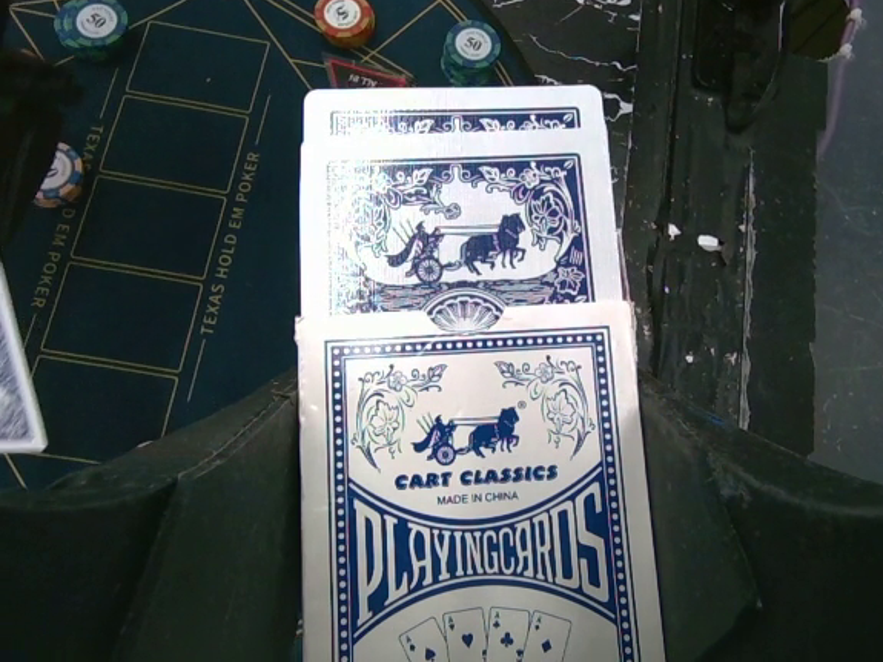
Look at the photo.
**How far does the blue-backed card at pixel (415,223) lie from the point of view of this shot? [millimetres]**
~121 mm

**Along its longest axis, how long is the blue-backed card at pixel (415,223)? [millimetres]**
~63 mm

